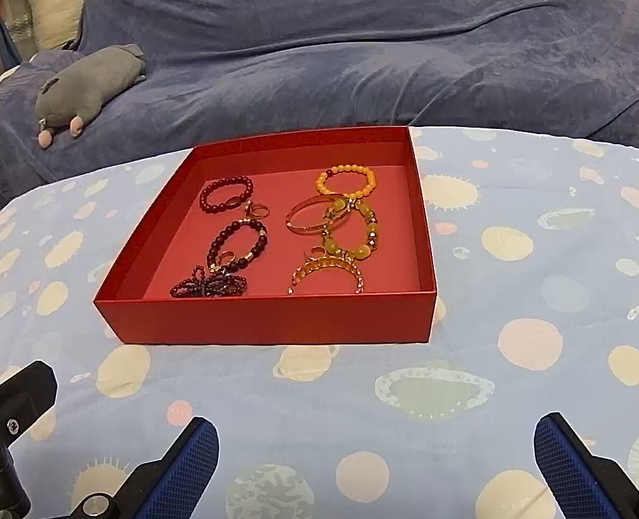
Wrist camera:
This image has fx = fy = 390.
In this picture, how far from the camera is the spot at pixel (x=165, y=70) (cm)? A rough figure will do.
121 centimetres
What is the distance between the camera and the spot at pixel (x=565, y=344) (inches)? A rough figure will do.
9 inches
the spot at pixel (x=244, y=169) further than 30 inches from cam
no
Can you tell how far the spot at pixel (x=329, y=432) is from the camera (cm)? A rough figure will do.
21 centimetres
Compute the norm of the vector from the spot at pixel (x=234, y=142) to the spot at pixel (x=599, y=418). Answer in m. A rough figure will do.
0.42 metres
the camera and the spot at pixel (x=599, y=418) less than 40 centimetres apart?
yes
